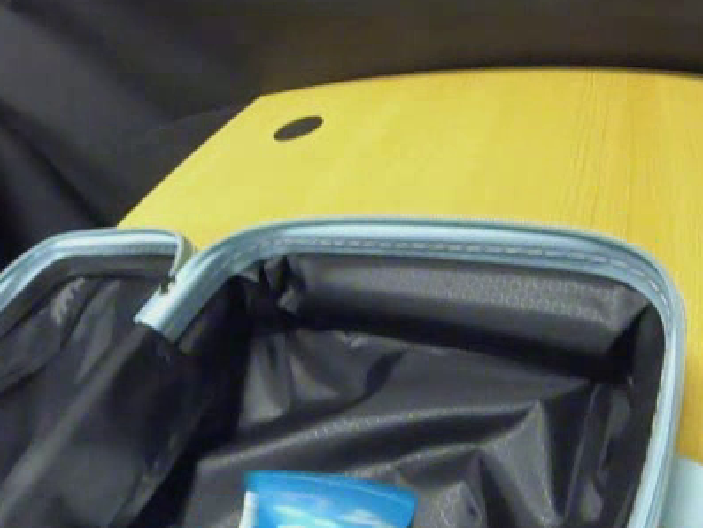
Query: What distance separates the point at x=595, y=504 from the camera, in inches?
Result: about 7.0 in
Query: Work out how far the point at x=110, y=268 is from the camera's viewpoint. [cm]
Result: about 34.5 cm
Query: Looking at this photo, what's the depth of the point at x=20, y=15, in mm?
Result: about 612 mm
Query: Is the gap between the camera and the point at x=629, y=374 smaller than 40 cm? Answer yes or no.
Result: yes
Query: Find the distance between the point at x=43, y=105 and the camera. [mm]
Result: about 723 mm
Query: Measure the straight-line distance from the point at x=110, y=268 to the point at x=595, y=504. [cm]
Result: about 31.0 cm
